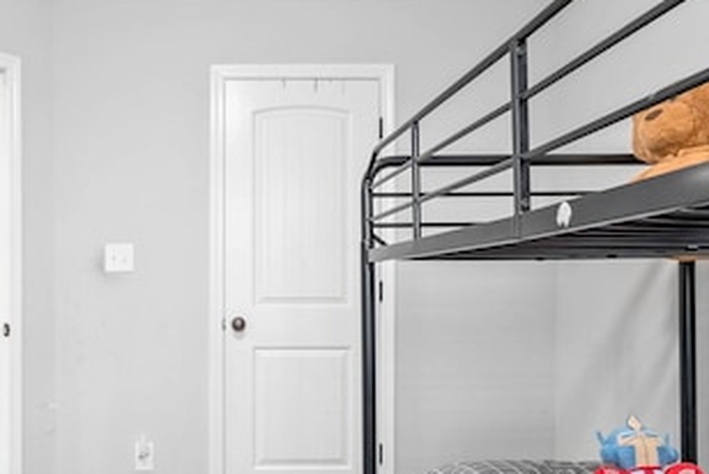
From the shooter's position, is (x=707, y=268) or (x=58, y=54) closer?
(x=707, y=268)

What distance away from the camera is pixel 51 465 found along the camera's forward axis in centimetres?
299

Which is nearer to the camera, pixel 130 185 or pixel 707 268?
pixel 707 268

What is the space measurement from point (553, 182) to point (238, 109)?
143cm

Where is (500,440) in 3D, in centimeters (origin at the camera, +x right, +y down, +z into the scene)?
(62, 90, 337)

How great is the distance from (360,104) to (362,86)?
0.08 meters

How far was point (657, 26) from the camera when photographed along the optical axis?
2760 millimetres

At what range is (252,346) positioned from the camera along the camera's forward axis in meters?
3.26

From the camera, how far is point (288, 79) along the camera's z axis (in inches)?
131

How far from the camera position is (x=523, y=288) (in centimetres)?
344

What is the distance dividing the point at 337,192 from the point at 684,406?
1.61 meters

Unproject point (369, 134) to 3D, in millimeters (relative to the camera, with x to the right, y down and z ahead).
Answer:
(46, -451, 3385)

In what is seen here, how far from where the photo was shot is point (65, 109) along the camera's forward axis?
3.13 metres

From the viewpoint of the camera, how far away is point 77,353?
3083mm

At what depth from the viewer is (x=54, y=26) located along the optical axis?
315cm

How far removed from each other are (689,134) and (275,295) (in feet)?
6.70

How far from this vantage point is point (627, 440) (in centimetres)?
200

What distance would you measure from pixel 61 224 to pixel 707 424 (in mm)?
2513

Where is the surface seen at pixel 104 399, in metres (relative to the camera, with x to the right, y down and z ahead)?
(-1.10, 0.72, 3.09)

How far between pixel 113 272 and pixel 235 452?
967mm
